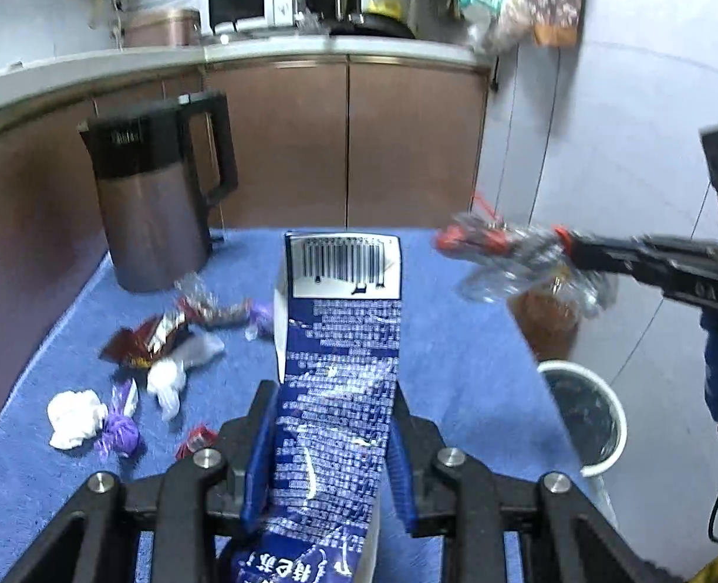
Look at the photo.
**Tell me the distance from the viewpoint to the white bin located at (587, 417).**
approx. 23.7 inches

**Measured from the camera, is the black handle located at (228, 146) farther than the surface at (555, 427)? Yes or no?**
yes

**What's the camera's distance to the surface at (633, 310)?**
approx. 25.1 inches

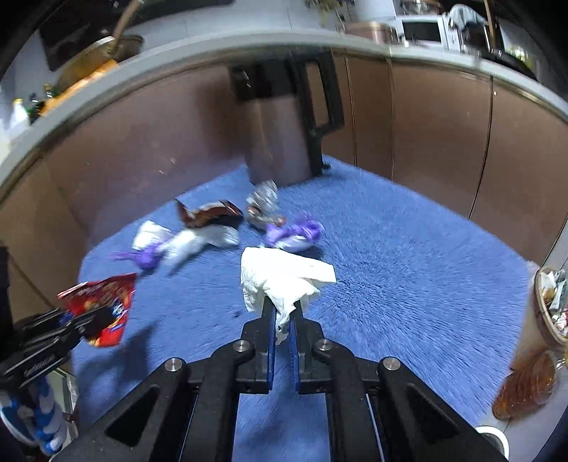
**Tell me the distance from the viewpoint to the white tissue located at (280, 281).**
approx. 4.8 inches

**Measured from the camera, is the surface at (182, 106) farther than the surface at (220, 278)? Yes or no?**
yes

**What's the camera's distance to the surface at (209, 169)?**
approx. 18.5 inches

